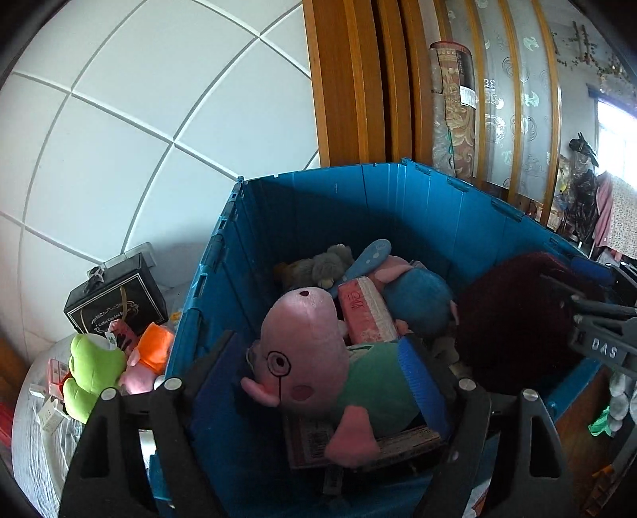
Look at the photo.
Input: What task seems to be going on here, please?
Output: Sorting or picking up soft toys
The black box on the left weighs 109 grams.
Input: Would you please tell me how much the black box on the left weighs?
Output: 109 grams
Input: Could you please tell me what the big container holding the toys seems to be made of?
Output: It seems to be made of plastic.
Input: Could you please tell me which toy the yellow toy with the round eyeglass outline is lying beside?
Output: The toy with the round eyeglass outline is actually pink, not yellow, and it lies beside a pink and white box.
Input: Is the orange plush at 155,347 further back in the scene than the blue plush at 418,295? Answer yes or no.
Output: yes
Input: Say which is nearer to the lens: pixel 426,355 or pixel 385,181.
Output: pixel 426,355
Input: Estimate the camera's range to the green shirt at 376,386.
Output: 18.4 cm
Input: Based on this photo, what's the distance between the green shirt at 376,386 and the black box at 116,303?
Output: 60.3 cm
